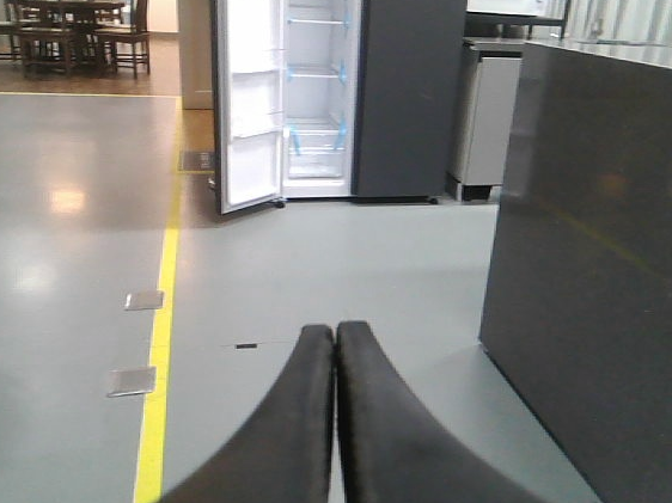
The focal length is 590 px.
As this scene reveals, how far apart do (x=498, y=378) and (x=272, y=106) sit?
5.058 feet

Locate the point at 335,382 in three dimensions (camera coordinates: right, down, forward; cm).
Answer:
(0.0, 2.1, 9.9)

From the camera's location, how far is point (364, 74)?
269.3 centimetres

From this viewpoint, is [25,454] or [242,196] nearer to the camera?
[25,454]

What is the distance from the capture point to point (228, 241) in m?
2.442

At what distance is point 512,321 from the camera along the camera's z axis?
163.8cm

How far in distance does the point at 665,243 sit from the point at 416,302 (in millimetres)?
1048

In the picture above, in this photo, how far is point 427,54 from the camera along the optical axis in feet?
8.858

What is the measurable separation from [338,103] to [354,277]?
1.164 meters

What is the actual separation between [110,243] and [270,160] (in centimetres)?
78.6

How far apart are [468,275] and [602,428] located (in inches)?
39.95

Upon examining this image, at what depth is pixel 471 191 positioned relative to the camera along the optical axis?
3.097 m

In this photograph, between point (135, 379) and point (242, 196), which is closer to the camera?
point (135, 379)

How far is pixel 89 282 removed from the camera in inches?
81.69

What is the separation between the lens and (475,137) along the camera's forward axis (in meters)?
2.948

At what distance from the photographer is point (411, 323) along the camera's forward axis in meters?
1.934

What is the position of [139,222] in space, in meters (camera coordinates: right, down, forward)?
(-0.859, -0.126, 2.587)

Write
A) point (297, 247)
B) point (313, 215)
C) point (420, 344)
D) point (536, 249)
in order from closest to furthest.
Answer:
point (536, 249) < point (420, 344) < point (297, 247) < point (313, 215)

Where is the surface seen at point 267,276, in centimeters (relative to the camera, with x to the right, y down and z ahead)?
(-25.2, 9.2, 217.2)

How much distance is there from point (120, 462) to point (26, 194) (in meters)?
1.955

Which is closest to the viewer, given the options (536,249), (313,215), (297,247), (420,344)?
(536,249)

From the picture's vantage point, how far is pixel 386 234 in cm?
260.4

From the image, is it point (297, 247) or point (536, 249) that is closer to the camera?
point (536, 249)
